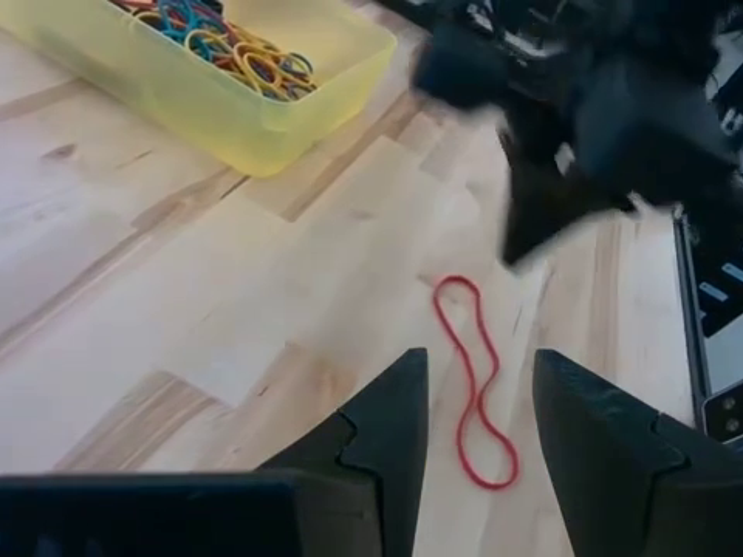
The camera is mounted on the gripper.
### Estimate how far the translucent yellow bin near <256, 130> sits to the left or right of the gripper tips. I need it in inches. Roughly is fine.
My estimate is 5 inches left.

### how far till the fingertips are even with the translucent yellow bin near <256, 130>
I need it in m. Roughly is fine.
Roughly 0.22 metres.

